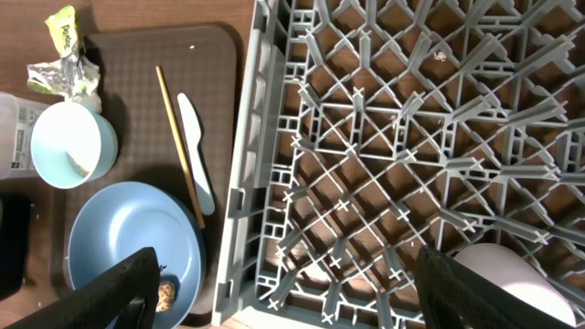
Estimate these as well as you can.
Suppose the dark brown serving tray at <192, 50> gets flicked horizontally so it crosses the whole picture before leaving. Does it go left or right?
right
If this image were displayed mirrored, would the part of the dark brown serving tray at <192, 50> show up on the left or right half?
right
